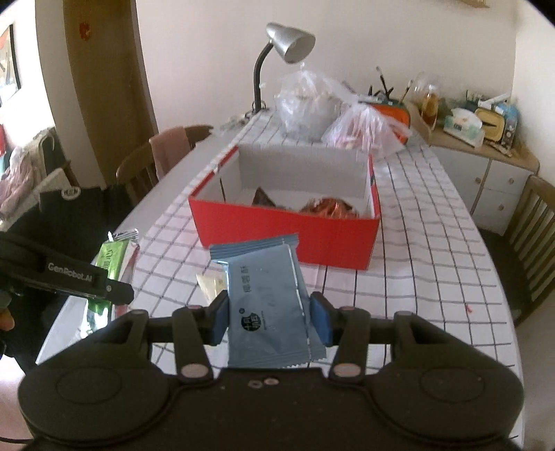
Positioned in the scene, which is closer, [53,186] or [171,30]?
[171,30]

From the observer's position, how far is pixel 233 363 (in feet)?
0.355

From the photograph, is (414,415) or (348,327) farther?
(348,327)

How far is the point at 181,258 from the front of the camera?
429mm

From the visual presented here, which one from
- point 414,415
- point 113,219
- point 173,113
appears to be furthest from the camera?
point 173,113

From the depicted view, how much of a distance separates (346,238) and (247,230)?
14.4 cm

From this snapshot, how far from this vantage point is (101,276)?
0.140 meters

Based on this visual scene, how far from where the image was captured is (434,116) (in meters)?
0.760

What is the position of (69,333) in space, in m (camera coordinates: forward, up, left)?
(0.309, -0.162, 0.341)

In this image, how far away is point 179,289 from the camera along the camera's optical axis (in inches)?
15.00

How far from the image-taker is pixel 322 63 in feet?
2.986

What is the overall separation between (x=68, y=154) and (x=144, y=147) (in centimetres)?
139.7

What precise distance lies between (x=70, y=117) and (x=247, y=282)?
2.293m

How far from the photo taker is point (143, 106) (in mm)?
2288

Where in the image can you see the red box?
[288,229]

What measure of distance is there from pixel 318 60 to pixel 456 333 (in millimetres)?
1084

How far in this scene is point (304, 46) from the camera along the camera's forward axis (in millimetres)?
687

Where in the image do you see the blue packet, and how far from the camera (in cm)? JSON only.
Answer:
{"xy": [267, 305], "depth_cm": 12.7}

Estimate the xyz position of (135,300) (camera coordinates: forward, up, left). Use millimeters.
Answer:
(365, -104, 221)
